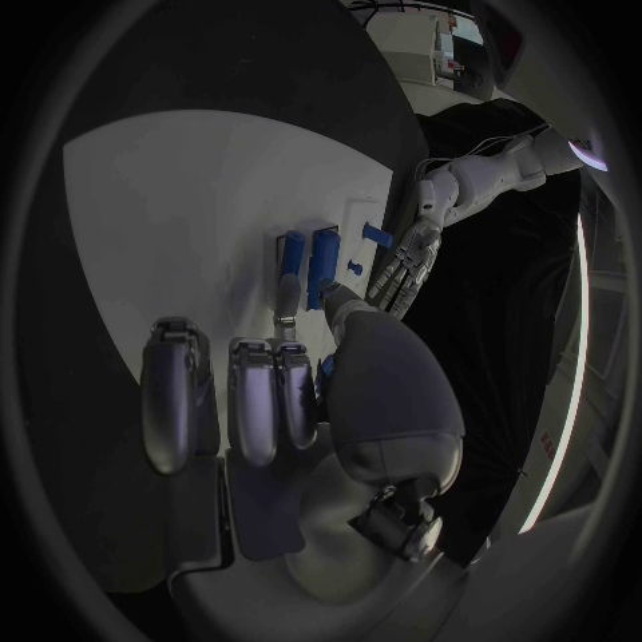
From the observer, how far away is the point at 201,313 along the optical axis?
107 mm

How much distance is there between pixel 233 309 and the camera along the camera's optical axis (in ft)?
0.421

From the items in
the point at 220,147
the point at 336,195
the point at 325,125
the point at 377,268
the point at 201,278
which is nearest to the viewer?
the point at 220,147

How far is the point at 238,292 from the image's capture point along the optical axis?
127mm

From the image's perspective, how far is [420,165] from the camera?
1.414 feet

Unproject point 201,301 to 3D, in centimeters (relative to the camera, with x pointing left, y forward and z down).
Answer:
(7.6, 10.4, -1.0)

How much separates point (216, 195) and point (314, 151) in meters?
0.092

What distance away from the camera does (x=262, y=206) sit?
0.115 m

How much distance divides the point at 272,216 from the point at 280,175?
0.025 metres

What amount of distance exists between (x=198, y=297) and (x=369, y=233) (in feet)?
0.732

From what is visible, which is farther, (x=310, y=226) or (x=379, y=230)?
(x=379, y=230)

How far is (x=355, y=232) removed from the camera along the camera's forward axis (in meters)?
0.228

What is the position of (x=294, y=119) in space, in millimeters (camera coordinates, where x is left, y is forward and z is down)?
(16, 102, -120)

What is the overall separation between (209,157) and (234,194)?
25 millimetres

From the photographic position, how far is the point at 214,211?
0.089 metres

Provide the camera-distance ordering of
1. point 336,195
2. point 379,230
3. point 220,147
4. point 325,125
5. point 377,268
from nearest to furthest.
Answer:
point 220,147 → point 325,125 → point 336,195 → point 379,230 → point 377,268

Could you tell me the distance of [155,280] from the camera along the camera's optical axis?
0.074 metres

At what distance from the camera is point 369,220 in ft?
0.838

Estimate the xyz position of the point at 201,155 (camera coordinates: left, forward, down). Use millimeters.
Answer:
(62, 69, -70)

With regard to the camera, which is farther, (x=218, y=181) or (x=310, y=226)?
(x=310, y=226)

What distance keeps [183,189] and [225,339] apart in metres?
0.091

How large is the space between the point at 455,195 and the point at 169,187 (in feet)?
1.681

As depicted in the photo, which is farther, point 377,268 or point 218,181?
point 377,268
